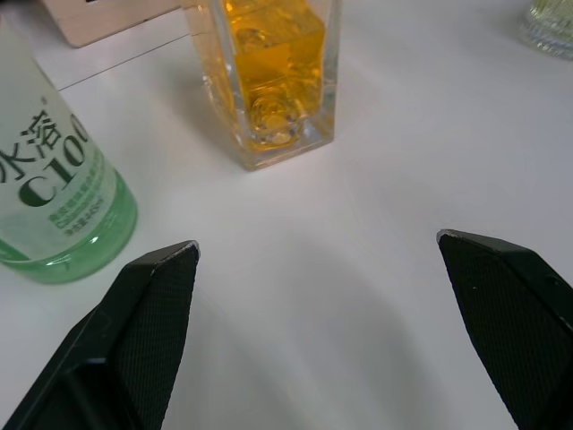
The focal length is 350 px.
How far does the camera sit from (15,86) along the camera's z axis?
109mm

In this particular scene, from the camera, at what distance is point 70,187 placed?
5.17 inches

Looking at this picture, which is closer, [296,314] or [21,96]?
[21,96]

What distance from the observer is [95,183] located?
144 millimetres

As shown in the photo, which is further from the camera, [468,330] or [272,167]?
[272,167]

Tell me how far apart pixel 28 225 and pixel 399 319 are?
14.1 centimetres

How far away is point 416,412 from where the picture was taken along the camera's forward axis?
0.377 ft

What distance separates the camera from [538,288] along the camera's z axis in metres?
0.07

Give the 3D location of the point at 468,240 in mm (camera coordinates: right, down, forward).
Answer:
(44, 6, 85)

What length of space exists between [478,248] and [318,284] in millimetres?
79

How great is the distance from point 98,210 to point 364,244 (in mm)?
116

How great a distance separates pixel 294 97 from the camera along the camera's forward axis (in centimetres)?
16.7

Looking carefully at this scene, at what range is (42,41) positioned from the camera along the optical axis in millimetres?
282

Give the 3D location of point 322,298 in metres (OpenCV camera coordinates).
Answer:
(0.015, 0.035, 0.146)

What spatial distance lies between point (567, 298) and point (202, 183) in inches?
6.35

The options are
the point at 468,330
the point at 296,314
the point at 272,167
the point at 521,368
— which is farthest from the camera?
the point at 272,167

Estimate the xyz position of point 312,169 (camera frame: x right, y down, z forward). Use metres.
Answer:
(0.014, -0.024, 0.189)

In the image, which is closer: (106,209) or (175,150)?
(106,209)

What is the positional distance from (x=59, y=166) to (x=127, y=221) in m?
0.05

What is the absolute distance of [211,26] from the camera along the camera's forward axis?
13.5cm

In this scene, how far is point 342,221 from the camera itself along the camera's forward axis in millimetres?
168

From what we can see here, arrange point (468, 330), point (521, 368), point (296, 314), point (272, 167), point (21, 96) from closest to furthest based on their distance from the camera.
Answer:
point (521, 368) < point (468, 330) < point (21, 96) < point (296, 314) < point (272, 167)

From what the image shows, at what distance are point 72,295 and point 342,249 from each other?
0.12 m
